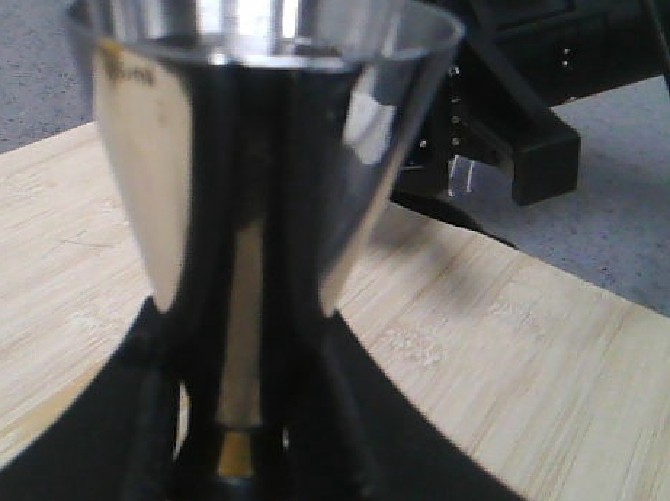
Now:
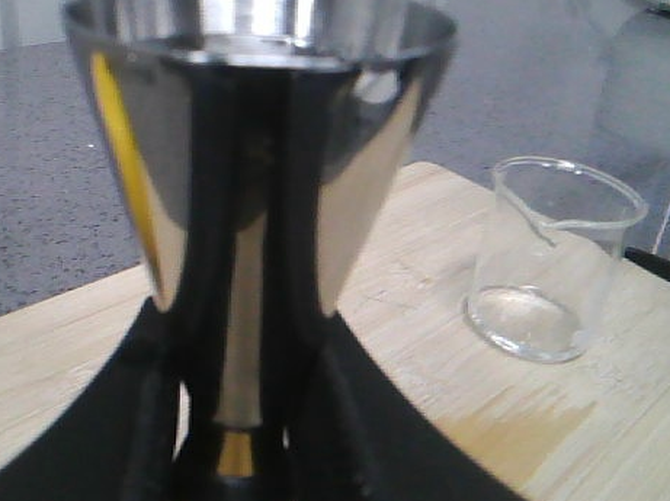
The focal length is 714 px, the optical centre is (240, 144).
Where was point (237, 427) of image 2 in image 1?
moved
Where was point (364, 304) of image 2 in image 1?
[67, 245]
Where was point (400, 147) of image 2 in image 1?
moved
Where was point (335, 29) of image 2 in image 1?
moved
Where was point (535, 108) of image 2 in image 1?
hidden
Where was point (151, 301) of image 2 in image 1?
on the gripper
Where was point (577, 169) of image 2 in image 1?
hidden
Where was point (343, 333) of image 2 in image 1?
on the gripper
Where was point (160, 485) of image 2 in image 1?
on the gripper
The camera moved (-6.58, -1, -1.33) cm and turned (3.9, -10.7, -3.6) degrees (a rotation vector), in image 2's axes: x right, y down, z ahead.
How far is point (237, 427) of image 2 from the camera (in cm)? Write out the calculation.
In image 1: it moved, so can't triangulate
Depth by eye ≈ 9.6 cm
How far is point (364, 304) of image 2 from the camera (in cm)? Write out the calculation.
In image 1: (67, 245)
Lens distortion: small
Without the rotation = (67, 245) rotated by (-3.9, 10.7, 3.6) degrees = (195, 285)
Disparity in x = 195 - 364 = -169 px
Pixels from centre = 195 - 240 = -45 px
Depth = (focal length × move right - pixels from centre × move ahead) / disparity = (714 × (-6.58) - (-45) × (-1.33)) / (-169) = (-4698.12 - 59.85) / (-169) = -4757.97 / (-169) = 28.2 cm
